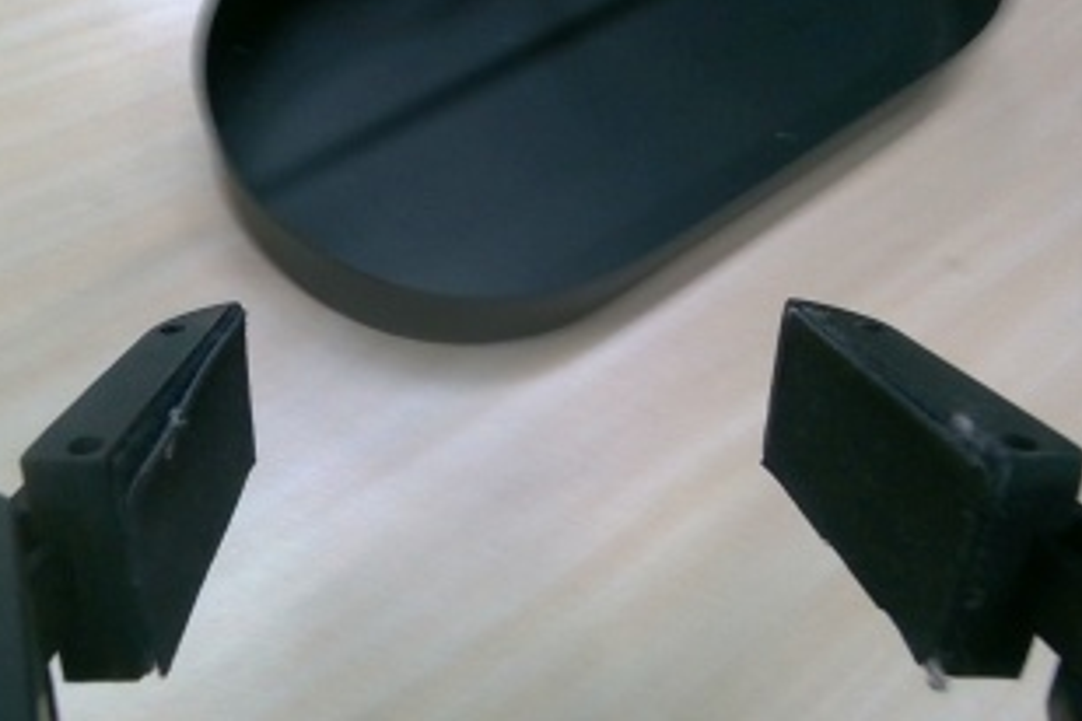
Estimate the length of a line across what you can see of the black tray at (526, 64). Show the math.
Real size ≈ 22.3 cm
Edge pixels: (208, 110), (873, 110)
Size in the image = 873 − 208 = 665 px
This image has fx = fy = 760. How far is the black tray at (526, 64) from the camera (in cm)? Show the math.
Depth = focal length × real size ÷ size in the image = 760 × 22.3 ÷ 665 = 25.5 cm
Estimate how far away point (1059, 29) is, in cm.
29.6
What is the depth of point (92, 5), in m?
0.250
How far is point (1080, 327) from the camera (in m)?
0.233
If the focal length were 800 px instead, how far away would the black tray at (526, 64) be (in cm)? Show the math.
Depth = focal length × real size ÷ size in the image = 800 × 22.3 ÷ 665 = 26.8 cm
